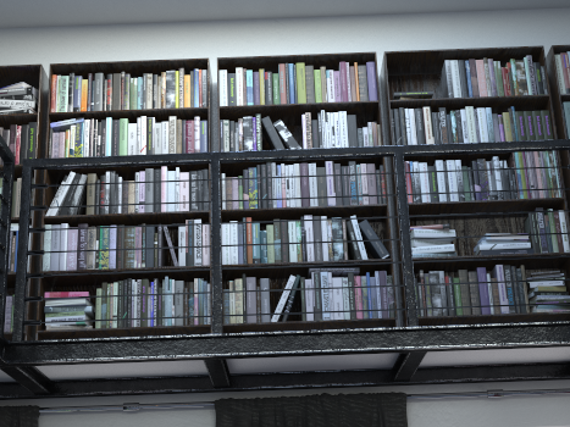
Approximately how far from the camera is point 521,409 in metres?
5.47

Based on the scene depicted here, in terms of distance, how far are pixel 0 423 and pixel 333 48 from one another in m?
2.67

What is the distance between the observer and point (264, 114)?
5.76m

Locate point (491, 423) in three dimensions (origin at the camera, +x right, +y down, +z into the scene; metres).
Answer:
(1.01, 1.03, 5.45)

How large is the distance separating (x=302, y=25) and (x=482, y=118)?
1198 millimetres

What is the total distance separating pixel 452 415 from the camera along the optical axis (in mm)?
5459

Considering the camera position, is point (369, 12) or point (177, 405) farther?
point (369, 12)

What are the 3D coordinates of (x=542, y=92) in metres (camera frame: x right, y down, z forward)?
(1.36, -0.64, 5.71)

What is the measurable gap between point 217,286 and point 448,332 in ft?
3.28

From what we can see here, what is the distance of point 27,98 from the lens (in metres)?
5.71

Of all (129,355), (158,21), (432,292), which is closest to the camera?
(129,355)

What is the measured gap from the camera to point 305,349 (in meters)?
4.62

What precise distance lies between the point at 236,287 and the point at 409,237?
104cm

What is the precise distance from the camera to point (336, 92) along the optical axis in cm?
572

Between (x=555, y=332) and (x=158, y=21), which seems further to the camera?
(x=158, y=21)

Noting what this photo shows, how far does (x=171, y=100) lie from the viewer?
5695 mm

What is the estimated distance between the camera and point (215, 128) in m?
5.94

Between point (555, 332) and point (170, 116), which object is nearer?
point (555, 332)

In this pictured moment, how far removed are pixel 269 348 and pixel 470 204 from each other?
149cm

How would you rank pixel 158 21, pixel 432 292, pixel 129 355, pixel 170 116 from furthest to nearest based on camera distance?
pixel 158 21, pixel 170 116, pixel 432 292, pixel 129 355

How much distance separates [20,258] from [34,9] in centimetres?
180

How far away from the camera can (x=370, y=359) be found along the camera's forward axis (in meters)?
5.21

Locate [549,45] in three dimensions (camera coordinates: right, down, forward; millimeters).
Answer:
(1500, -951, 6090)
